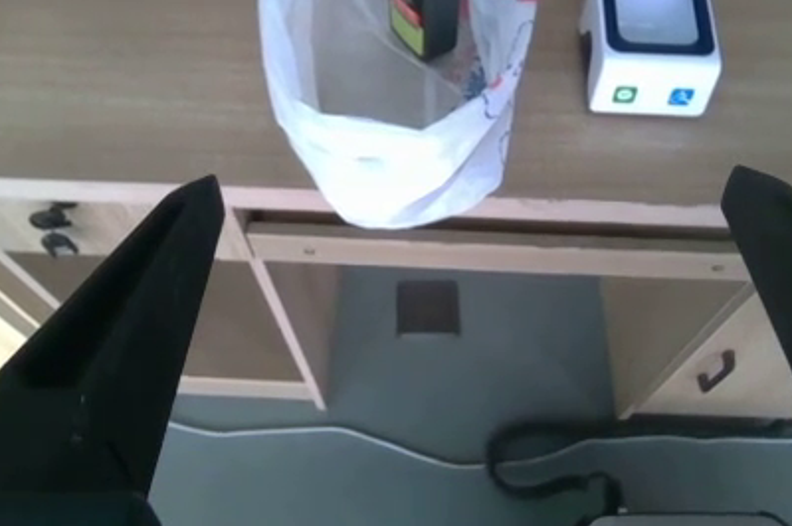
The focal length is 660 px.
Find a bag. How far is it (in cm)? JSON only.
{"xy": [341, 78], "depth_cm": 56.9}
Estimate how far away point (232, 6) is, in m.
0.627
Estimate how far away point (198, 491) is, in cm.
107.3
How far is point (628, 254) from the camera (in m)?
0.596
